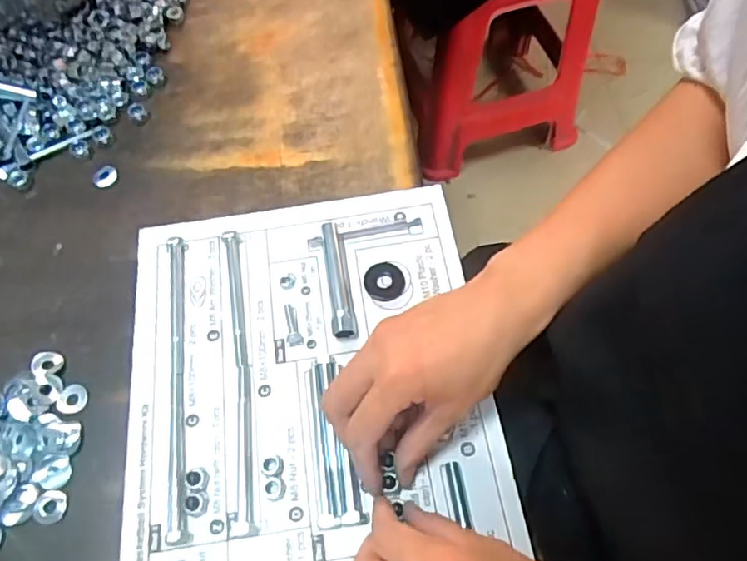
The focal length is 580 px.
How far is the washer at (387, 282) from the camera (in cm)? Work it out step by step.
Endpoints: (363, 281), (405, 281)
True size ~ 3.1 cm
Size in pixels = 405 - 363 = 42 px
Depth = focal length * true size / size in pixels = 580 * 3.1 / 42 = 42.8 cm
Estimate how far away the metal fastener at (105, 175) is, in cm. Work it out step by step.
Endpoints: (92, 177), (118, 177)
True size ~ 2.1 cm
Size in pixels = 118 - 92 = 26 px
Depth = focal length * true size / size in pixels = 580 * 2.1 / 26 = 46.8 cm
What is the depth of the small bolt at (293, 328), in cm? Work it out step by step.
Endpoints: (285, 304), (296, 346)
True size ~ 3.0 cm
Size in pixels = sqrt((296 - 285)**2 + (346 - 304)**2) = 43 px
Depth = focal length * true size / size in pixels = 580 * 3.0 / 43 = 40.5 cm
